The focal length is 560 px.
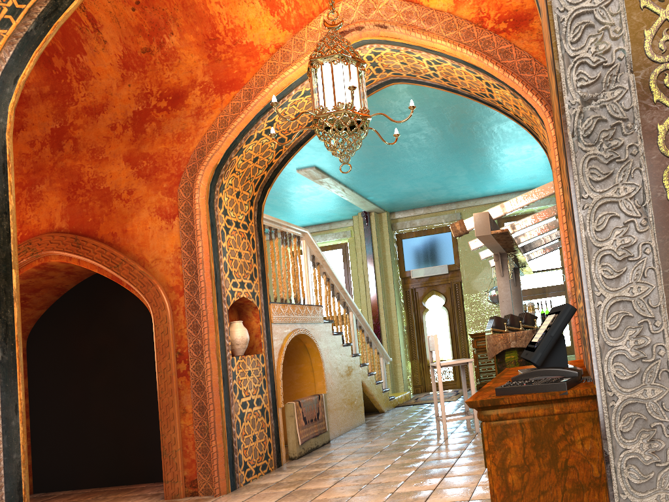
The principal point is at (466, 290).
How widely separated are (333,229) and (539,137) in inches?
342

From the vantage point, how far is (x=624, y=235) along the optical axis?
1.82 m

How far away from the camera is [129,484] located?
6.64 m

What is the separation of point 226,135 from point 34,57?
200 centimetres

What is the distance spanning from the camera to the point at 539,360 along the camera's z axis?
7.81 ft

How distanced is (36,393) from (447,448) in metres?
5.21

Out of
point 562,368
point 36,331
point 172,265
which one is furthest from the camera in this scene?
point 36,331

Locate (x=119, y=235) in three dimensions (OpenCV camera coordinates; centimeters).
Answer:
(-373, -59, 593)

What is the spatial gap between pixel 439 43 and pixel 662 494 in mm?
4821

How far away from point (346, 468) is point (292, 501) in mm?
1073

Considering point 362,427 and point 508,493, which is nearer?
point 508,493

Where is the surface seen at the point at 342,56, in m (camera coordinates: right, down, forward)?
(-1.04, -1.87, 4.43)

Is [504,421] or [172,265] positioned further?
[172,265]

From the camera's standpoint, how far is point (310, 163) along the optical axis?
9.33 meters

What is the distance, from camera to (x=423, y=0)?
541 cm

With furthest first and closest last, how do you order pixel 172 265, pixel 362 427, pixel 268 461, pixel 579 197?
pixel 362 427
pixel 268 461
pixel 172 265
pixel 579 197

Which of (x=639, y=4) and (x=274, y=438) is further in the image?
(x=274, y=438)

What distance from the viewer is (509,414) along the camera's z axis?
2.03 m

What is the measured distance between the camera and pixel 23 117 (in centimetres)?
620

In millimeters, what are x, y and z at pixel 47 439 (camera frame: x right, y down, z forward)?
(-5164, 1832, 6862)

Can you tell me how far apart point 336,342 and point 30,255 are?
3965mm

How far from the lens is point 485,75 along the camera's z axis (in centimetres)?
556

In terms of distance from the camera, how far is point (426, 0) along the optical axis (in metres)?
5.40
